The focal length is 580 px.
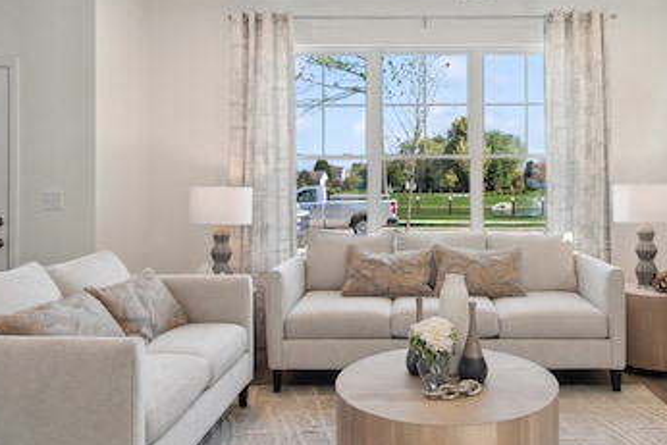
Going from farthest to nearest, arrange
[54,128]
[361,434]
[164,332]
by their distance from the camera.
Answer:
[54,128]
[164,332]
[361,434]

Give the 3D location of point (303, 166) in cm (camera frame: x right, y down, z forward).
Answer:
(-21, -46, 474)

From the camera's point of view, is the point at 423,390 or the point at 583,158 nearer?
the point at 423,390

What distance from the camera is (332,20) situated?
4.50m

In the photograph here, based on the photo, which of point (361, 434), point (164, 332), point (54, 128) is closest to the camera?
point (361, 434)

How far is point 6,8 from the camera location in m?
4.07

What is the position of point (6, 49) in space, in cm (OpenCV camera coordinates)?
(-205, -114, 408)

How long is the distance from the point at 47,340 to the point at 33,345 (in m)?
0.04

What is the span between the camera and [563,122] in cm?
415

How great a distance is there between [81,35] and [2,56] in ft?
1.70

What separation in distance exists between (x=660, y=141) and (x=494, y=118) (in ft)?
4.28

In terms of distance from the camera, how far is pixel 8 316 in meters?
2.35

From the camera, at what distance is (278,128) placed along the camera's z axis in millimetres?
4500

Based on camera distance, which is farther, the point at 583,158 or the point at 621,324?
the point at 583,158

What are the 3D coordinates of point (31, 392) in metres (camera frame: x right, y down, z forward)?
(-0.94, 0.53, 2.13)

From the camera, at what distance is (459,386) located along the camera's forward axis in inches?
92.0

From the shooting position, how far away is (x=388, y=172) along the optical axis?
463cm

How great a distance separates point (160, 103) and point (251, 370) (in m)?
2.39

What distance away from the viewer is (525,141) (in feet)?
14.5

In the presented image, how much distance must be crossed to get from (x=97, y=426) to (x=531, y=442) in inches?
57.4

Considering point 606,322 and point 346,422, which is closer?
point 346,422

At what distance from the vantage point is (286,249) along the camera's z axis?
14.9ft

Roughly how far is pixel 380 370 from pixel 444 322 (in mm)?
513
